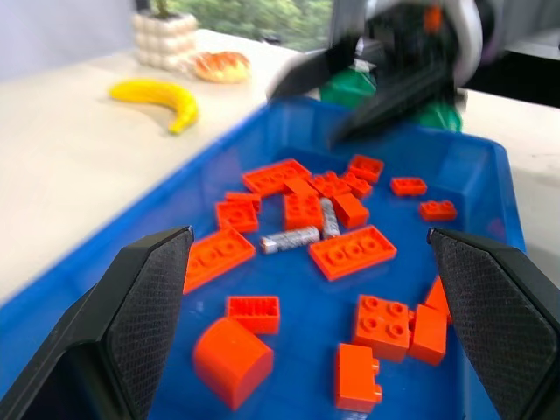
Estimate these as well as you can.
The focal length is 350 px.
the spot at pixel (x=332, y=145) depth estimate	7.0 inches
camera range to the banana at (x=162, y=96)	18.4 inches
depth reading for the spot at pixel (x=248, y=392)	7.3 inches
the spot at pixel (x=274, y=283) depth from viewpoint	9.8 inches
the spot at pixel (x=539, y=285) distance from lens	2.6 inches
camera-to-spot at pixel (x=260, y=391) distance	7.5 inches
